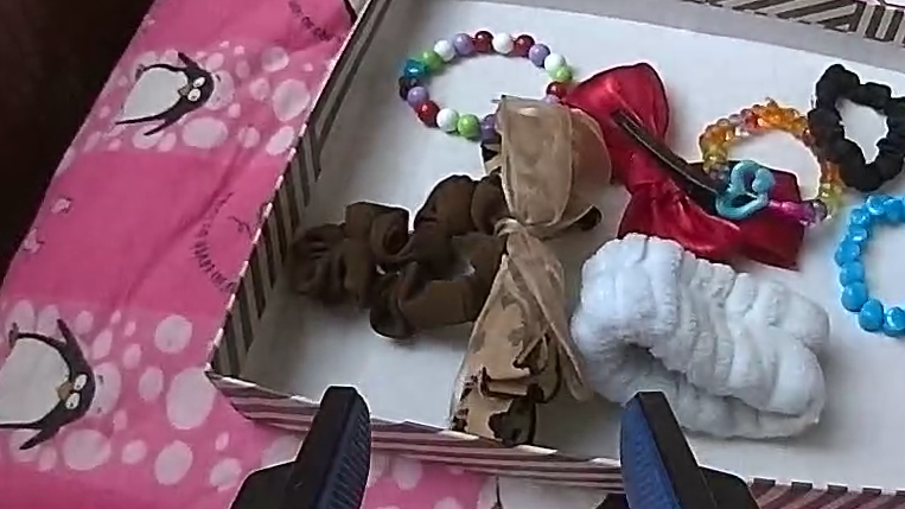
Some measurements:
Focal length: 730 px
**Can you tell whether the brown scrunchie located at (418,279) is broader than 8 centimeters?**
no

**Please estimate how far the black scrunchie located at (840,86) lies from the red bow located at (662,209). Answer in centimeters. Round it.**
12

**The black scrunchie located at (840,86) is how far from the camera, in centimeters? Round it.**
30

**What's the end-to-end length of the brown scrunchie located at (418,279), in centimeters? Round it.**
7

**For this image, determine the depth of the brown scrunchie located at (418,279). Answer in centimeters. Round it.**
23

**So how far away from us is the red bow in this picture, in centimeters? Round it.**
26

